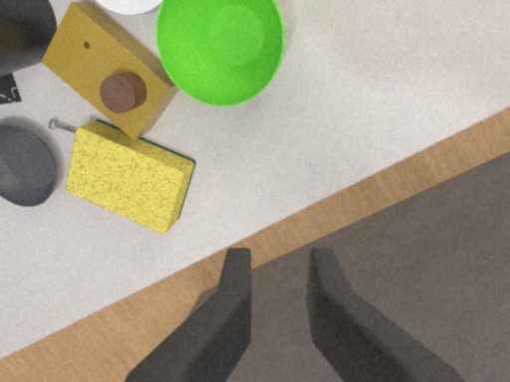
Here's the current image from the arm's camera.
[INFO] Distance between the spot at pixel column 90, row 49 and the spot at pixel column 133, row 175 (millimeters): 121 mm
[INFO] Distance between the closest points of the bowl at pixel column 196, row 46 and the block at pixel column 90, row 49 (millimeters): 18 mm
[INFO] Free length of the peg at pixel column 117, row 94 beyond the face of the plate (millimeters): 24 mm
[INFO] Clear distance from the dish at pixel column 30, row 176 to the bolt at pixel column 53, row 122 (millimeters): 14 mm
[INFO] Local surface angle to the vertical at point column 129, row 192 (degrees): 90°
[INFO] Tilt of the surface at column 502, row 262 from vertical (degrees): 0°
